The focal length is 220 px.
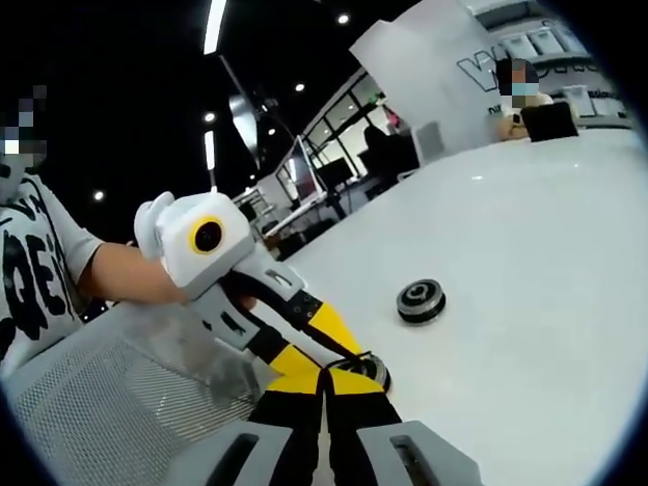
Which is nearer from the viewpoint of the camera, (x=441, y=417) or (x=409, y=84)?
(x=441, y=417)

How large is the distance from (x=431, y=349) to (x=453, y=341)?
18 mm

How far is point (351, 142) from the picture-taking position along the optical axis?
374.3cm

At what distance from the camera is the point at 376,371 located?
122 mm

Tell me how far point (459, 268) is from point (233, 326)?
218 millimetres

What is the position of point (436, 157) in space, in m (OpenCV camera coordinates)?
(0.980, -0.769, 1.647)

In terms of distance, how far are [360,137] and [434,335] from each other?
3974 millimetres

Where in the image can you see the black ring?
[370,367]

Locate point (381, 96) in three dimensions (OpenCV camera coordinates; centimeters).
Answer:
(88.1, -231.1, 279.0)

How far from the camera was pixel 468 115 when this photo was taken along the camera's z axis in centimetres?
168.4

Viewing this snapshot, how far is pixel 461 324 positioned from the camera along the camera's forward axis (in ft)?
0.44

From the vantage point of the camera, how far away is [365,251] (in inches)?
15.31

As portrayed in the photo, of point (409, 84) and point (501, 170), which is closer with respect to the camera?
point (501, 170)

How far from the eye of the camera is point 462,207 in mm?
331

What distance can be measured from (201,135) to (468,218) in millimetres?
3205

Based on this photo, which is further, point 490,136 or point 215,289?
point 490,136

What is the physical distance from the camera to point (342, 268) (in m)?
0.38

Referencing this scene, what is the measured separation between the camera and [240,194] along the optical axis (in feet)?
15.26
